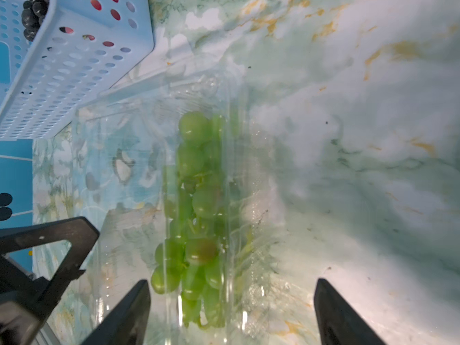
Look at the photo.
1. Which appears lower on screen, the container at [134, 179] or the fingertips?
The fingertips
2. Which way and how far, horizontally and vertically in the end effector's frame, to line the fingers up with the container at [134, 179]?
3.8 inches to the left, then 1.3 inches down
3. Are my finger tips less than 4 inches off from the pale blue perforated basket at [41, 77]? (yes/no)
No
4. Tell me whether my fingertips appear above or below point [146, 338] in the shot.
Above
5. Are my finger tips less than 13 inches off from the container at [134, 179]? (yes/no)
Yes
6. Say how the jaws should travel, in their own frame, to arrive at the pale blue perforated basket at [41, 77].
7.1 inches to the left, then 2.3 inches up, then 6.5 inches forward
